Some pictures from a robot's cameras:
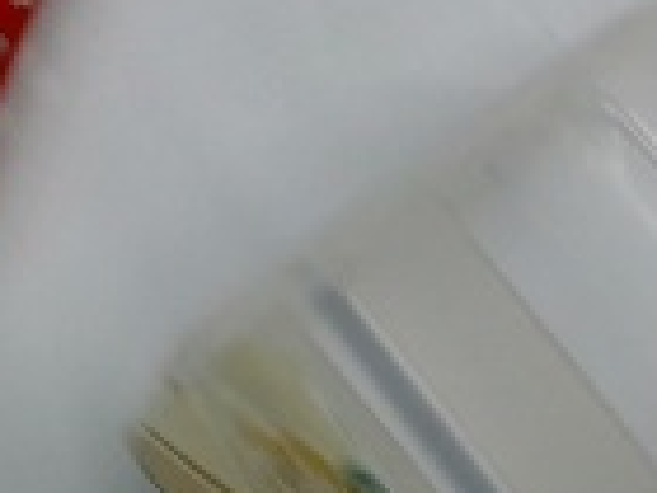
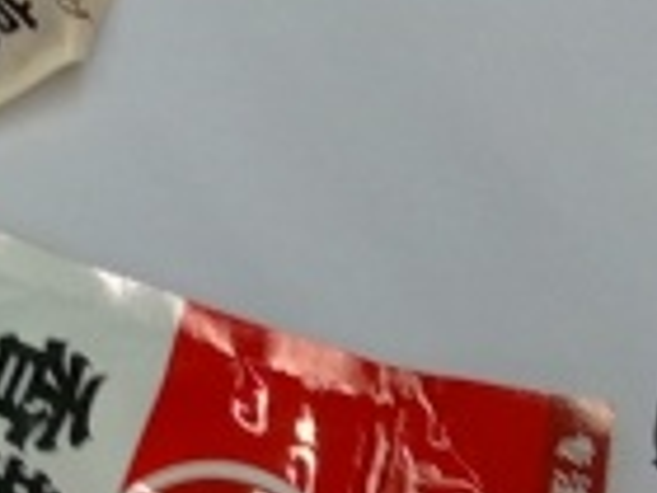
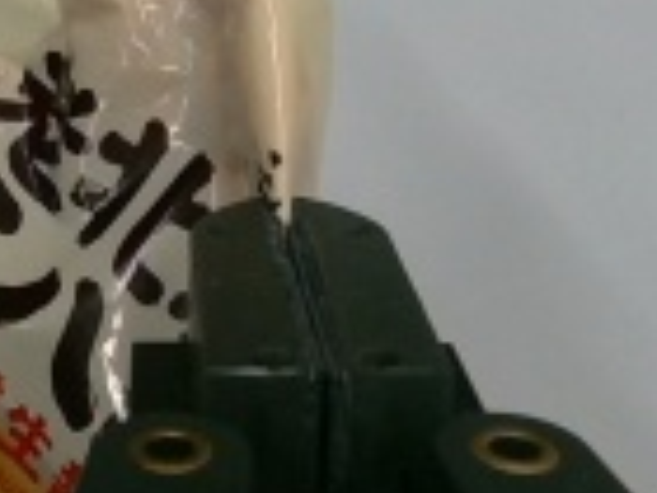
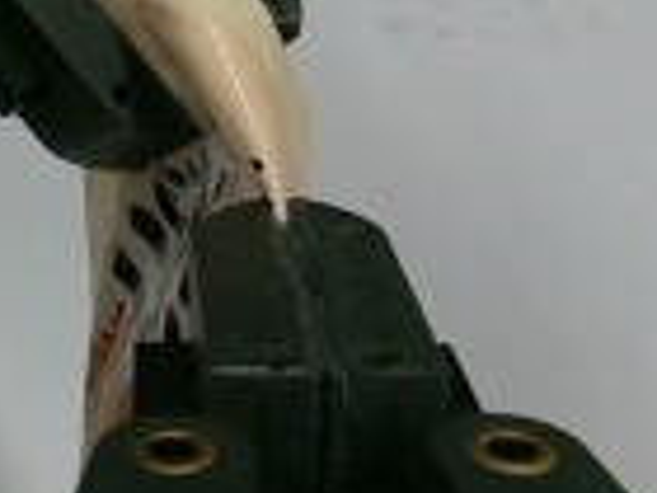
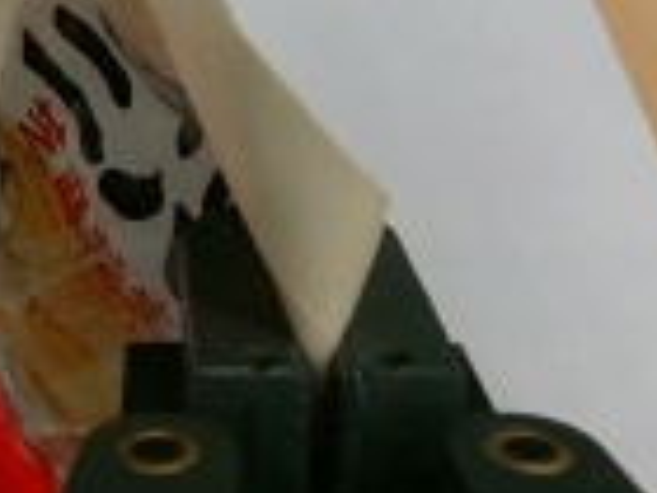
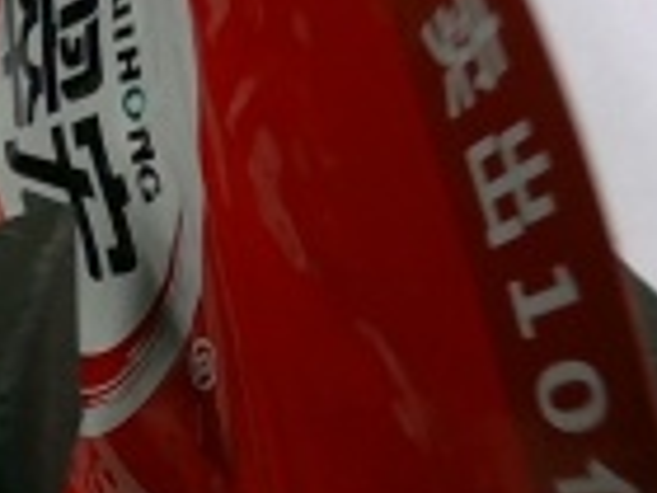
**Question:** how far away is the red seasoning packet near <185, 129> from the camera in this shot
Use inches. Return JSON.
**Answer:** {"estimate_in": 4.7}

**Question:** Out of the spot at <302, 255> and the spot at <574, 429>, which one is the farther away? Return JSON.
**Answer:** {"estimate": "spot at <302, 255>"}

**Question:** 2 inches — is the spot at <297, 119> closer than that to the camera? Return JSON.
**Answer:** {"estimate": false}

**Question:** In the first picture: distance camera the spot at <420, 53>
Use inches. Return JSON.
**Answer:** {"estimate_in": 13.8}

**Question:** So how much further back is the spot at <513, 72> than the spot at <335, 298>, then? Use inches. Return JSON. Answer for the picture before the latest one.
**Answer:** {"estimate_in": 13.1}

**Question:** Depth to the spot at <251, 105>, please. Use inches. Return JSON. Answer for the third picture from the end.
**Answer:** {"estimate_in": 3.9}

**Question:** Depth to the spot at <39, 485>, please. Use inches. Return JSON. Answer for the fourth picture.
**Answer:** {"estimate_in": 10.9}

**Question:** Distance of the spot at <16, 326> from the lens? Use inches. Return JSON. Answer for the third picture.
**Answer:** {"estimate_in": 4.5}

